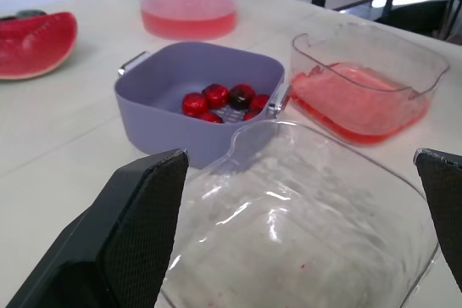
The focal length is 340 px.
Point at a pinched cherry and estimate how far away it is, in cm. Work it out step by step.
Pixel: (242, 94)
Edge pixels: (234, 109), (246, 84)
Apparent size = sqrt((246 - 234)**2 + (109 - 84)**2) = 28 px
Real size ~ 3.1 cm
Depth = focal length * real size / apparent size = 340 * 3.1 / 28 = 37.6 cm
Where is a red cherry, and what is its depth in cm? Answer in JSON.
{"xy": [215, 92], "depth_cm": 37.0}
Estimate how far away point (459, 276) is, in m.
0.080
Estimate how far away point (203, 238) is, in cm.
24.9
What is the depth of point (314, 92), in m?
0.364
